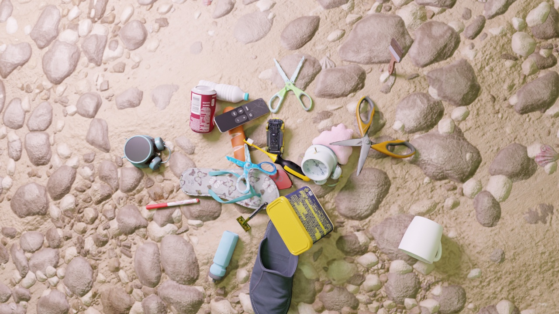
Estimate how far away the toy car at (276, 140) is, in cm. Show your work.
Edges: (279, 118), (278, 157)
Real size across the line of sight ≈ 9.9 cm
Size in the image = √((279 - 278)² + (157 - 118)²) = 39 px
Focal length ≈ 400 px
Distance from the camera = focal length · real size / size in the image = 400 · 9.9 / 39 = 101.5 cm
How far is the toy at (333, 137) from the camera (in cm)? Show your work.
Edges: (314, 138), (347, 162)
Real size across the line of sight ≈ 10.3 cm
Size in the image = √((347 - 314)² + (162 - 138)²) = 41 px
Distance from the camera = focal length · real size / size in the image = 400 · 10.3 / 41 = 100.5 cm
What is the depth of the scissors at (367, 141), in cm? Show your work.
Edges: (360, 98), (412, 156)
Real size across the line of sight ≈ 19.2 cm
Size in the image = √((412 - 360)² + (156 - 98)²) = 78 px
Distance from the camera = focal length · real size / size in the image = 400 · 19.2 / 78 = 98.5 cm
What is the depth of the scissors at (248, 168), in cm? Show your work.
Edges: (236, 189), (274, 164)
Real size across the line of sight ≈ 11.2 cm
Size in the image = √((274 - 236)² + (189 - 164)²) = 45 px
Distance from the camera = focal length · real size / size in the image = 400 · 11.2 / 45 = 99.6 cm
